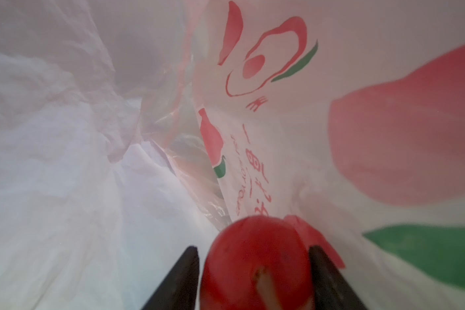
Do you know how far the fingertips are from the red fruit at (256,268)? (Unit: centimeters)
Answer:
1.9 cm
